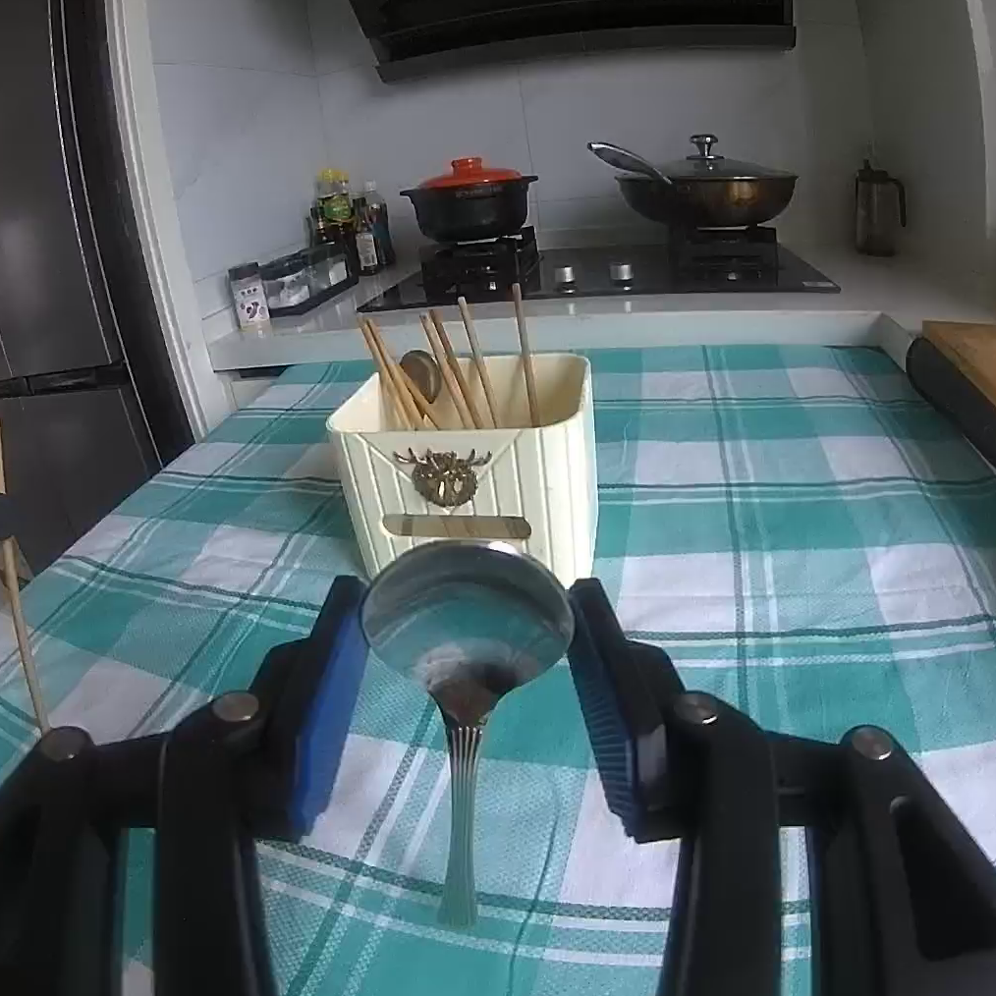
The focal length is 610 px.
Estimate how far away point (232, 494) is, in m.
0.584
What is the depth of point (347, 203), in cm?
127.2
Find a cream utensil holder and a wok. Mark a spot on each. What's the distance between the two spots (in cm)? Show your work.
Cream utensil holder: at (536, 498), depth ≈ 35.2 cm
Wok: at (711, 193), depth ≈ 81.7 cm
Gap across the image ≈ 52.4 cm
Depth gap = 81.7 - 35.2 = 46.5 cm
Total distance = √(gap across the image² + depth gap²) = √(52.4² + 46.5²) = 70.1 cm
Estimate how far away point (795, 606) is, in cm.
33.2
